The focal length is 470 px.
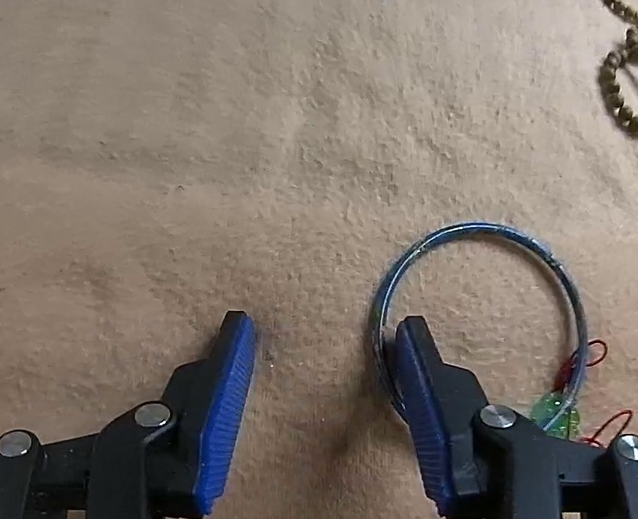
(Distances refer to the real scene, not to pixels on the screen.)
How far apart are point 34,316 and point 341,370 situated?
0.089 meters

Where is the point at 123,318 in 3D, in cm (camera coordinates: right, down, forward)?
(-5.4, 1.7, 12.1)

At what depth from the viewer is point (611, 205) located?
0.488 ft

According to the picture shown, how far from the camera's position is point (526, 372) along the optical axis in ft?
0.432

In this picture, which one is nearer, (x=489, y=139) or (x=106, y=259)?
(x=106, y=259)

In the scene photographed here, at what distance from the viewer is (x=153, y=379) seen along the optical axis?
119mm

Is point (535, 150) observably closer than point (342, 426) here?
No

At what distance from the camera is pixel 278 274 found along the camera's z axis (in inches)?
5.09

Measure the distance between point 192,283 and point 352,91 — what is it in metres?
0.079

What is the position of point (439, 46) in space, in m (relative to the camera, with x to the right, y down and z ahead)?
(0.045, -0.077, 0.155)

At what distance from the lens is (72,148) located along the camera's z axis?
0.423 ft

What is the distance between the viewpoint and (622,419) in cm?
13.1

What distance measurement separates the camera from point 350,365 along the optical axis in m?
0.127

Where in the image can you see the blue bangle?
(479, 306)

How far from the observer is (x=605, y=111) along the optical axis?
0.522 ft

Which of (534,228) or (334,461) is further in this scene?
(534,228)

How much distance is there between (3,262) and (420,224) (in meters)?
0.128

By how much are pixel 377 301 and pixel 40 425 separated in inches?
4.11
